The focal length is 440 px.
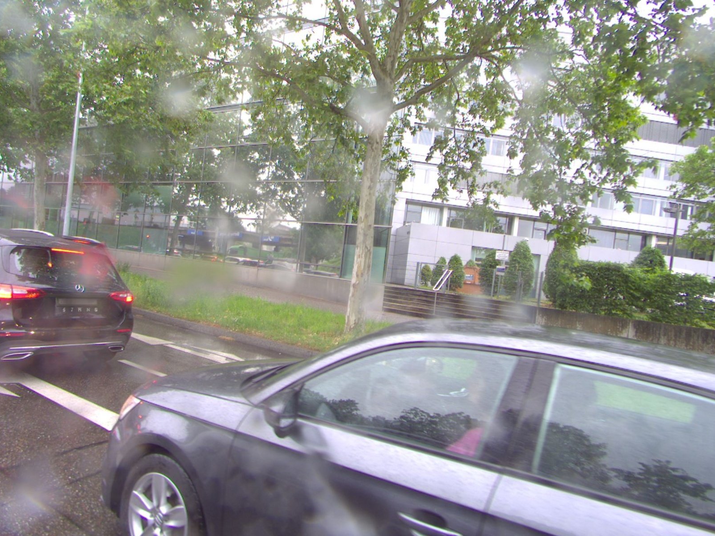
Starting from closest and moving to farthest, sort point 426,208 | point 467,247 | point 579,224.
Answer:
point 579,224 → point 467,247 → point 426,208

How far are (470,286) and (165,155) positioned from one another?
22359 millimetres

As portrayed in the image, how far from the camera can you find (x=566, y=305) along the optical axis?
16317mm

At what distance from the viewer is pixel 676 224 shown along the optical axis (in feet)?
156

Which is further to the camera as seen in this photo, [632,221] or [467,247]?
[632,221]

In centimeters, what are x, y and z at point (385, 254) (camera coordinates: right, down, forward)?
(122, -57, 1961)

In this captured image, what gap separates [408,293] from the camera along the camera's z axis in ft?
66.0

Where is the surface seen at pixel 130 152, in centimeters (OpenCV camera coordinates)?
(-814, -400, 1556)

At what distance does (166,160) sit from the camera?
17600 millimetres

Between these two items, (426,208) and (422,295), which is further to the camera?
(426,208)

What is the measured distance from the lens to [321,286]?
69.4ft

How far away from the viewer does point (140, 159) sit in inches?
653

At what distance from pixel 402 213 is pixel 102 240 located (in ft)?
102

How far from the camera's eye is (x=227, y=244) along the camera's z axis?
2447cm

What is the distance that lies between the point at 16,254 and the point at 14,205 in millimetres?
42203

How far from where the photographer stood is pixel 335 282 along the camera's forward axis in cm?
2078

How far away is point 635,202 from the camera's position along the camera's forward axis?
8982 mm

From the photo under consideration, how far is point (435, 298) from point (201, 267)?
14124 millimetres

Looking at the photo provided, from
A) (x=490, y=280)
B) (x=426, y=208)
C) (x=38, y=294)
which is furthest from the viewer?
(x=426, y=208)

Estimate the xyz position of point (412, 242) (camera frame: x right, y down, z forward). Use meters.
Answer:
(4.69, -2.08, 37.99)

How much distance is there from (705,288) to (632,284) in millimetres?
1914

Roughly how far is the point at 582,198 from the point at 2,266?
30.8ft
